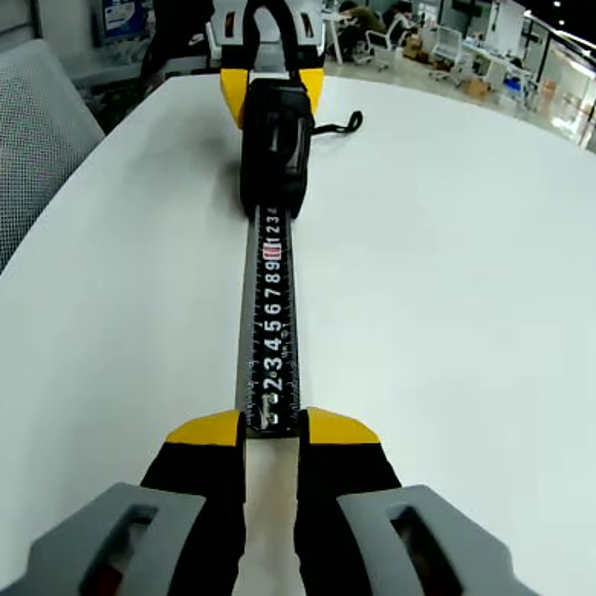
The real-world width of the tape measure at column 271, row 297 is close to 2.6cm.
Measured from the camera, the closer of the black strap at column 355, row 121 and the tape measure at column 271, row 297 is the tape measure.
